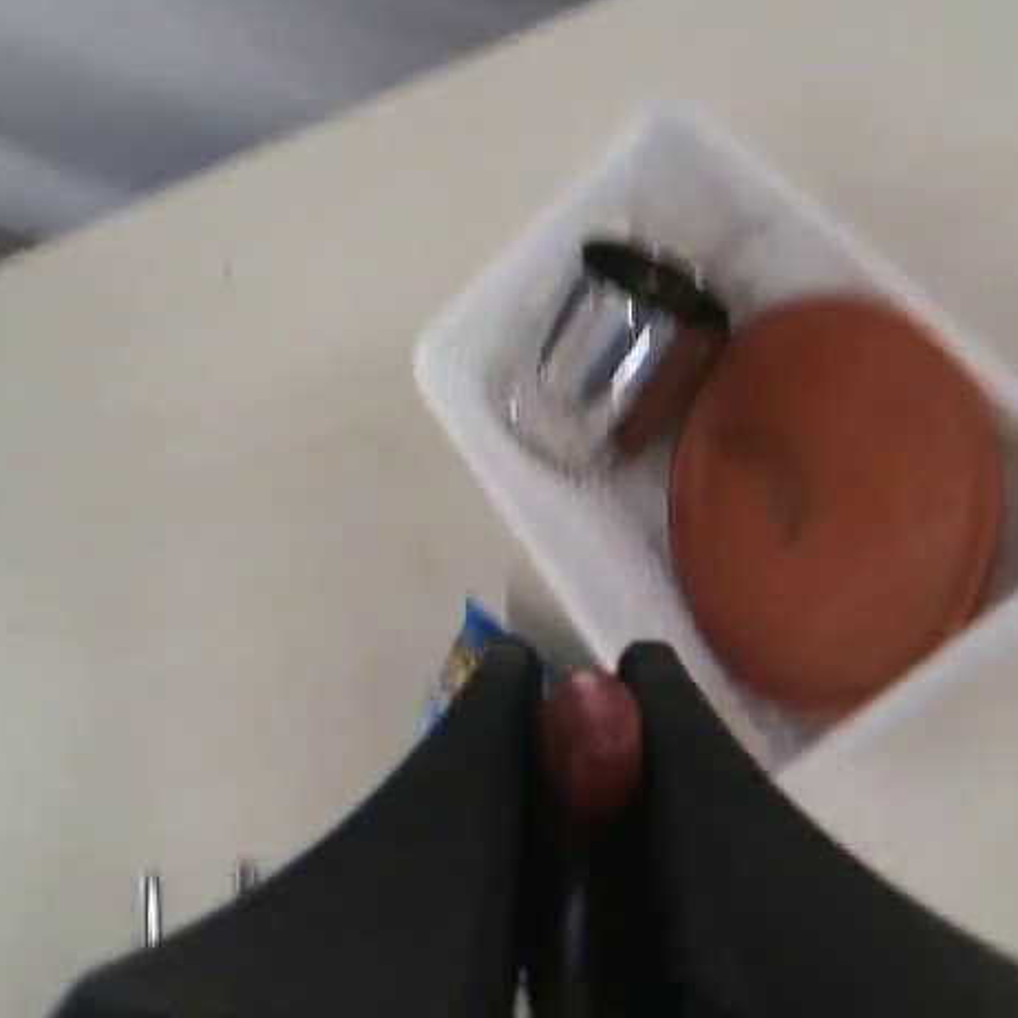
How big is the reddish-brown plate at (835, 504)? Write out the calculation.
Real size ≈ 12.7 cm
Edges: (690, 605), (973, 383)
Size in the image = √((973 − 690)² + (605 − 383)²) = 360 px
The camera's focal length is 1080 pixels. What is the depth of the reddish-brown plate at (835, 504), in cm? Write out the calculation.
Depth = focal length × real size ÷ size in the image = 1080 × 12.7 ÷ 360 = 38.1 cm
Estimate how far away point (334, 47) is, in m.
0.827
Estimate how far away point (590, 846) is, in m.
0.097
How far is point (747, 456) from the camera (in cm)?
38.8
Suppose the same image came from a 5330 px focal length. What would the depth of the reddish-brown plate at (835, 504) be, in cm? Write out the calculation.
Depth = focal length × real size ÷ size in the image = 5330 × 12.7 ÷ 360 = 188.0 cm
